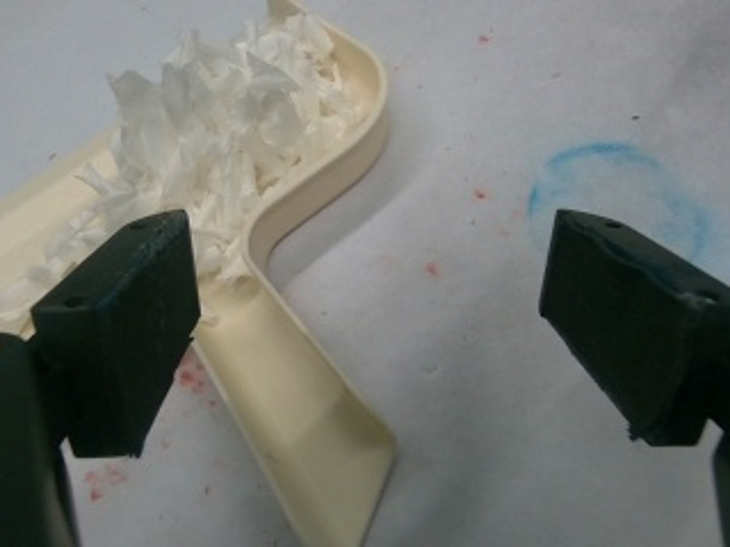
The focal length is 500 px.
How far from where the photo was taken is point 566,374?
123 mm

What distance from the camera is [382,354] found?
13.4 centimetres

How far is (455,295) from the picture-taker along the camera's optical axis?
139mm

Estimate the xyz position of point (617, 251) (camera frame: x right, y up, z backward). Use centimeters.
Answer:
(4.2, 0.4, -8.4)

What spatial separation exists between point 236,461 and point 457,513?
57 mm

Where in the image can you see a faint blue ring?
[619, 199]

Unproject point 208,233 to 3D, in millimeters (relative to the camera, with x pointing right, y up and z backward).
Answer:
(-47, 12, -148)

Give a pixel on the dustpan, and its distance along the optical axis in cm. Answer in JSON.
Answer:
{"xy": [204, 229], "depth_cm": 14.8}

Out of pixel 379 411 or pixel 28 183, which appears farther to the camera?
pixel 28 183

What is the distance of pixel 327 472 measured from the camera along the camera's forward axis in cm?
12.2

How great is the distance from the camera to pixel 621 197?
0.144m

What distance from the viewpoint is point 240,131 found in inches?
5.84

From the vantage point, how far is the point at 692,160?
145 mm

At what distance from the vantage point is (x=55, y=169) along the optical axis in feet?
0.648

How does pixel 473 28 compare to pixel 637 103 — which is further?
pixel 473 28

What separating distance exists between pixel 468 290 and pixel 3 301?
0.504 ft

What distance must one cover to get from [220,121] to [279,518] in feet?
0.368

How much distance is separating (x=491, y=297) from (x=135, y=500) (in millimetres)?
109

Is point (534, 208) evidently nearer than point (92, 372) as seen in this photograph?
No
